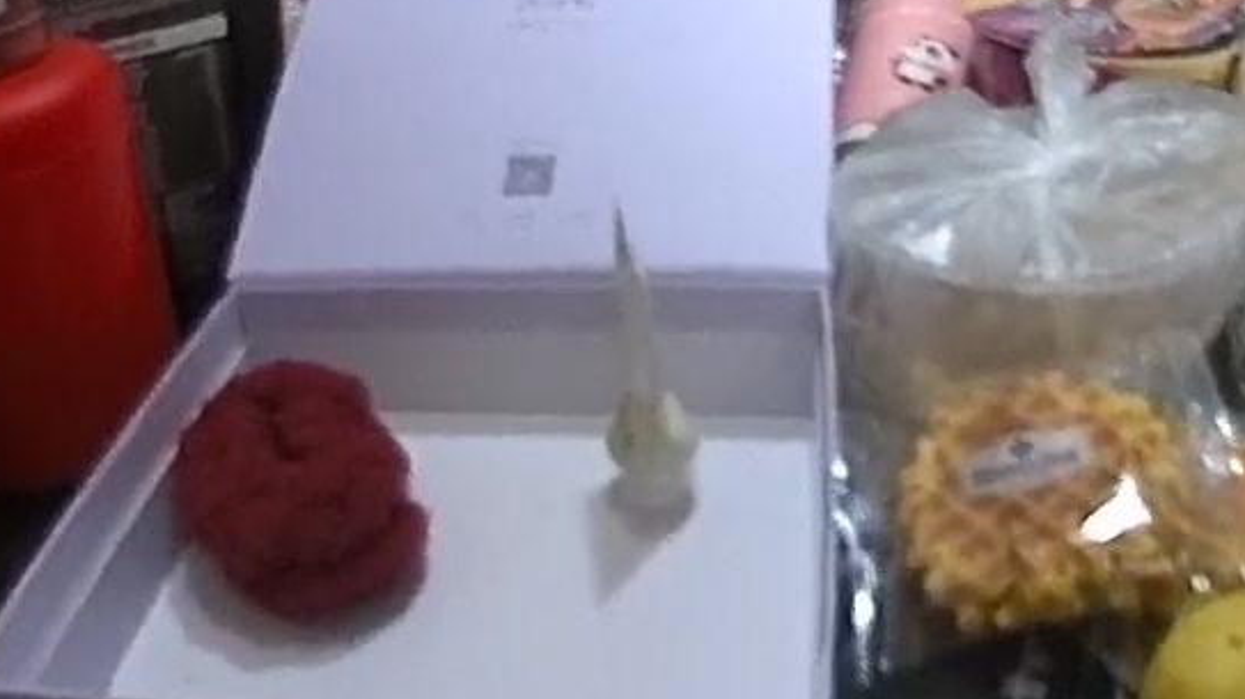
<question>How wide is the red knitted ball from the gripper's point of view, in mm? A rough figure will do. Just the number.</question>
<answer>69</answer>
<question>What distance is the white box seen at (567, 5) from the camera at, in mm? A rough figure will do. Just the number.</question>
<answer>550</answer>
<question>Could you tell me how far apart the white box seen at (567, 5) and the lemon seen at (1241, 679) really are, in mm? A rough figure will do. Just the number.</question>
<answer>376</answer>
<question>Between the lemon and the red knitted ball, what's closest to the camera?</question>
<answer>lemon</answer>
